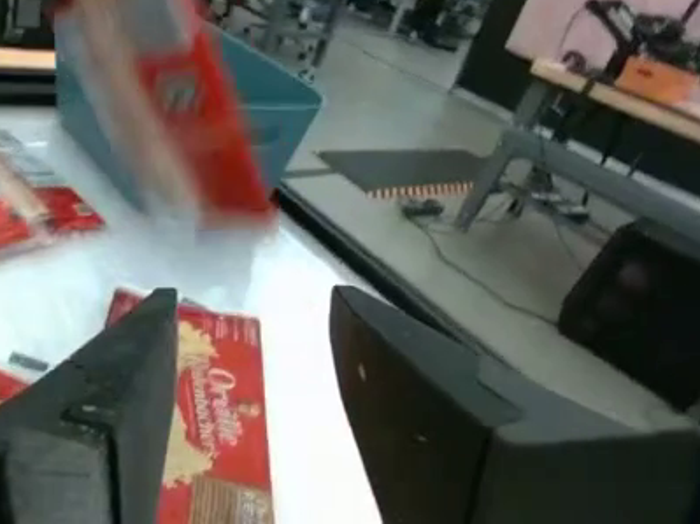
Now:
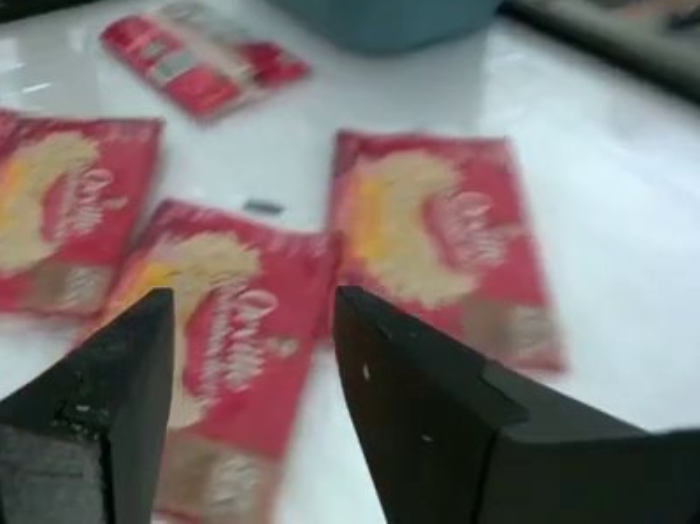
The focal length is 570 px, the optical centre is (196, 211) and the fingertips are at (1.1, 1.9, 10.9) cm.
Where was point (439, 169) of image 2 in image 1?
[199, 342]
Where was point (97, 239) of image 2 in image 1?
out of view
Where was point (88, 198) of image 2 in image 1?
out of view
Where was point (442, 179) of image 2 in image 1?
[200, 353]
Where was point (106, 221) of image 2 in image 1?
out of view
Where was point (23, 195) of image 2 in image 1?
out of view
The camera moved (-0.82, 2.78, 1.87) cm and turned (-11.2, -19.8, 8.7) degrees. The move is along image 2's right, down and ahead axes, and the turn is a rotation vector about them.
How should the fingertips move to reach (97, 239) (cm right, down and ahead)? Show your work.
Match in image 1: out of view, so can't triangulate
Depth ≈ 30.3 cm
Right of the camera = (x - centre x) × depth / focal length = (97 - 196) × 30.3 / 570 = -5.3 cm
Down from the camera = (y - centre y) × depth / focal length = (239 - 211) × 30.3 / 570 = 1.5 cm
Offset = (right, down, depth) - fingertips = (-5.3, 1.5, 30.3) - (1.1, 1.9, 10.9) = (-6.4, -0.4, 19.4) cm
Would the fingertips close on that exact spot? no
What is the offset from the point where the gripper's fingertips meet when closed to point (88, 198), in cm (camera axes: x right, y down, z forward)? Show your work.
Match in image 1: out of view, so can't triangulate
Depth ≈ 32.6 cm
Right of the camera = (x - centre x) × depth / focal length = (88 - 196) × 32.6 / 570 = -6.2 cm
Down from the camera = (y - centre y) × depth / focal length = (198 - 211) × 32.6 / 570 = -0.7 cm
Offset = (right, down, depth) - fingertips = (-6.2, -0.7, 32.6) - (1.1, 1.9, 10.9) = (-7.3, -2.6, 21.7) cm
Would the fingertips close on that exact spot? no
